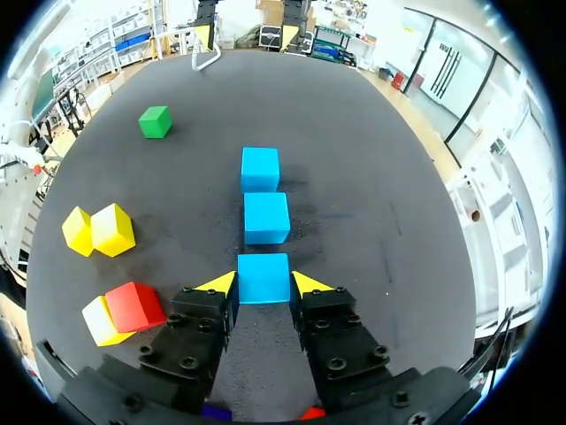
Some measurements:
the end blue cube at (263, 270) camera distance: 11.3 centimetres.
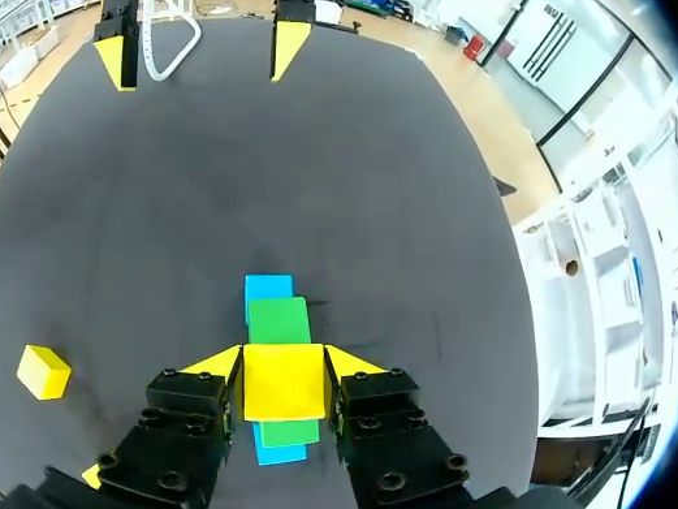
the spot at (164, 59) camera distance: 25.4 centimetres.
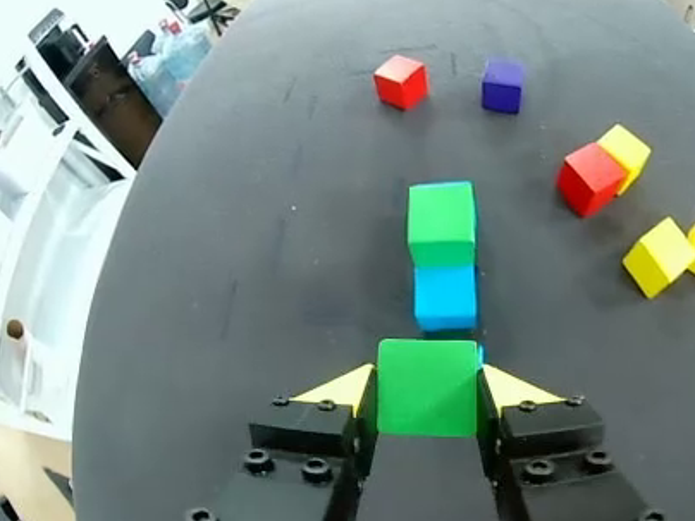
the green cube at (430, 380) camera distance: 11.4 centimetres.
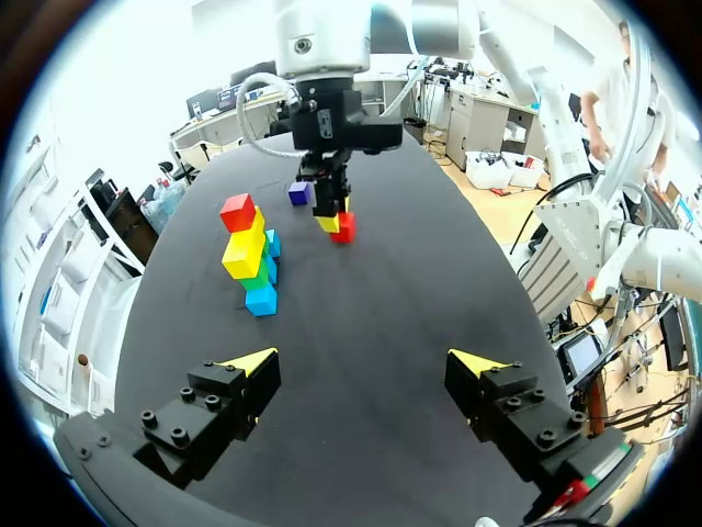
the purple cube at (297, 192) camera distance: 38.2 centimetres.
